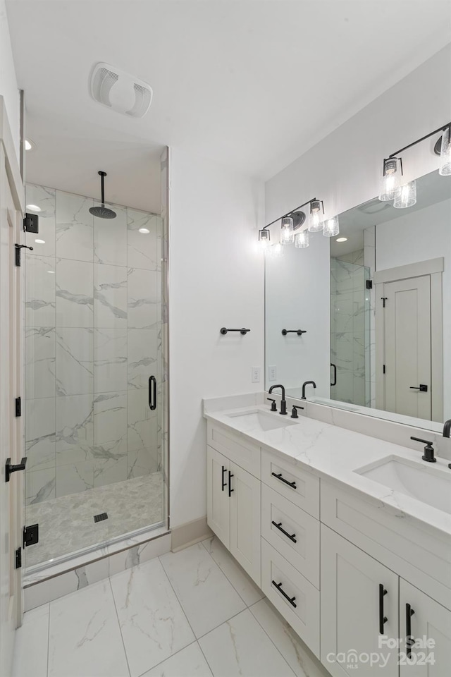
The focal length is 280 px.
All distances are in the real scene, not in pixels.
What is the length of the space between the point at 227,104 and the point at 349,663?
250 centimetres

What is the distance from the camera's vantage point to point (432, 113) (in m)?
1.27

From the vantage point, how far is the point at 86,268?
8.37 feet

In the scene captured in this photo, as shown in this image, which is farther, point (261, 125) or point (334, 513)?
point (261, 125)

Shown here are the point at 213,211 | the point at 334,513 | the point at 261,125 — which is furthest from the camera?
the point at 213,211

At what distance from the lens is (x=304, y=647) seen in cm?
127

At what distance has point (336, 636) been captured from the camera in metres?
1.03

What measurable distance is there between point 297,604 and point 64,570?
4.07ft

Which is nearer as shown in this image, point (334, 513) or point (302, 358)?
point (334, 513)

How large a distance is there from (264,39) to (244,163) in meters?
0.90

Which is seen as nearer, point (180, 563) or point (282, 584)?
point (282, 584)

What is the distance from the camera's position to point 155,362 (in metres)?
2.86

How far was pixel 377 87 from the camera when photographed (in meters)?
1.44

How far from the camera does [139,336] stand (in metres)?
2.82

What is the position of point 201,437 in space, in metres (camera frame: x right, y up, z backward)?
(-0.17, -0.69, -2.00)

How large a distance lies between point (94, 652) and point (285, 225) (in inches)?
100

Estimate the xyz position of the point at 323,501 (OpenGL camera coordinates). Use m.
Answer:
(0.38, -0.63, -1.10)

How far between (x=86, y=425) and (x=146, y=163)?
2.22 meters

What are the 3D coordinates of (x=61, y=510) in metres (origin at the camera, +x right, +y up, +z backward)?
(-1.28, -1.35, -2.23)

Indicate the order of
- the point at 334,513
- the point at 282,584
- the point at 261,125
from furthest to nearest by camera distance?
1. the point at 261,125
2. the point at 282,584
3. the point at 334,513

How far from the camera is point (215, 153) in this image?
1983 millimetres

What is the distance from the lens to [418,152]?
1332mm

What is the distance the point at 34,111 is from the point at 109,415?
226 cm
